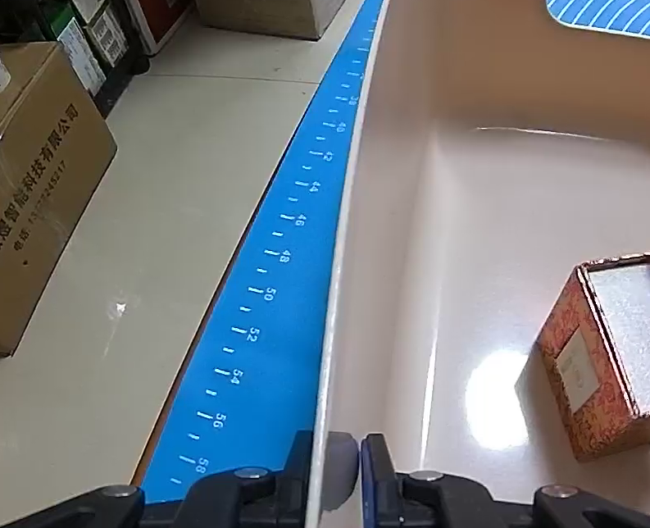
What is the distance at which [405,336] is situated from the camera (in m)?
0.23

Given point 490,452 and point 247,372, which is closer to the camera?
point 490,452

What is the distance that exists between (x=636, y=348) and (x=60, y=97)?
2.700 feet

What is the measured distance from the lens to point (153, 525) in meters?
0.09

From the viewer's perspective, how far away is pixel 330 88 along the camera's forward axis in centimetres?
32.2

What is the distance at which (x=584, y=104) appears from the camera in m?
0.27

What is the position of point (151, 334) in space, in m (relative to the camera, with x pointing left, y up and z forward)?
(0.228, -0.090, 0.781)

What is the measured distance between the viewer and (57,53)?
768 mm

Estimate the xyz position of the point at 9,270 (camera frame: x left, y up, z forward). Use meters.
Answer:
(0.426, -0.004, 0.753)

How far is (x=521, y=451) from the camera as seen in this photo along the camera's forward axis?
0.21 metres

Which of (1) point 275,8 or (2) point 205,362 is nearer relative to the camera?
(2) point 205,362

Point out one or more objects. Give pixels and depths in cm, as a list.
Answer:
- patterned box (624, 356): 17.2 cm

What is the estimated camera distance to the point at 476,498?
0.09 meters

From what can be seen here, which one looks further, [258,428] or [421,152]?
[421,152]

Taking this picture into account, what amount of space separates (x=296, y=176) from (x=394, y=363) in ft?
0.37

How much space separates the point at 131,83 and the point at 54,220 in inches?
13.32

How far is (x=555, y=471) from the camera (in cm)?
20.9

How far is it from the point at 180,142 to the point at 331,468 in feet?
2.94
